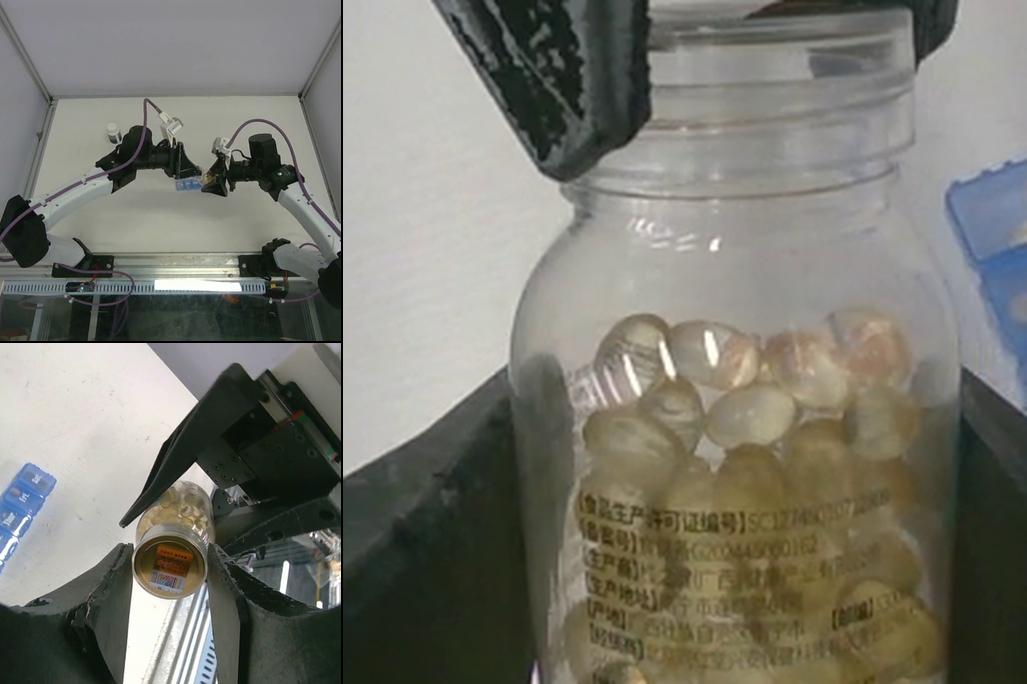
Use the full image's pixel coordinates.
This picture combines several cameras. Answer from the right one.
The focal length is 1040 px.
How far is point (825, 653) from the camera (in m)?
0.104
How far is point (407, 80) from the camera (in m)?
0.387
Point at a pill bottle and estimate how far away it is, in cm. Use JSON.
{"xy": [738, 541], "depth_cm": 9.9}
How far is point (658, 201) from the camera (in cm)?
10.0
